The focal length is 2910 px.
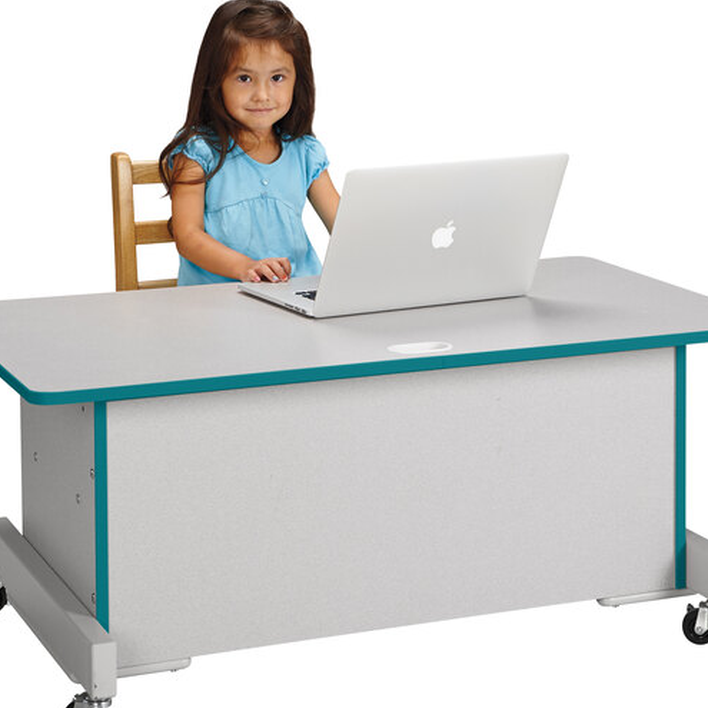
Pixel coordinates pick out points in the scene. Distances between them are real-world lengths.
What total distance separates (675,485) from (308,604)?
983 millimetres

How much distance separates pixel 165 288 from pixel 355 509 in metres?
1.13

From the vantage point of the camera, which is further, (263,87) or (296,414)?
(263,87)

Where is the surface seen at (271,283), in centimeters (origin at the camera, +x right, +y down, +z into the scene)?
(-20, -17, 705)

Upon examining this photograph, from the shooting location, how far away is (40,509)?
6.63 m

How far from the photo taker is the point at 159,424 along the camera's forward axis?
19.5 feet

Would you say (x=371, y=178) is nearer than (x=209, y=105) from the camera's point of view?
Yes

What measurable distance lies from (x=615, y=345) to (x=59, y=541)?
1.29 metres

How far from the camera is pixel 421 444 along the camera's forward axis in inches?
247

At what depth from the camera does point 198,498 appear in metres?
6.04

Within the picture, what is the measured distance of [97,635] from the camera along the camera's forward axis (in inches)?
233

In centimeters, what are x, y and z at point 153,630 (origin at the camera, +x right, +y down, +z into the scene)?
(-42, 58, 609)

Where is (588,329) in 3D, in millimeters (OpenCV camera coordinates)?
(520, -54, 6464)

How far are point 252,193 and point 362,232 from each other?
1195 millimetres

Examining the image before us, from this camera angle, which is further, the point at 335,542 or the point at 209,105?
the point at 209,105

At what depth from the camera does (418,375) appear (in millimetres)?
6226

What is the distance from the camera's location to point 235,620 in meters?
6.18

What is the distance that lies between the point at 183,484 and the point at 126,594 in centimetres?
26

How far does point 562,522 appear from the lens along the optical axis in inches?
258

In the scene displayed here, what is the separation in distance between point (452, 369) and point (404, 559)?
437 mm

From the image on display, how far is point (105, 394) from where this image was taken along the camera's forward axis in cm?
574
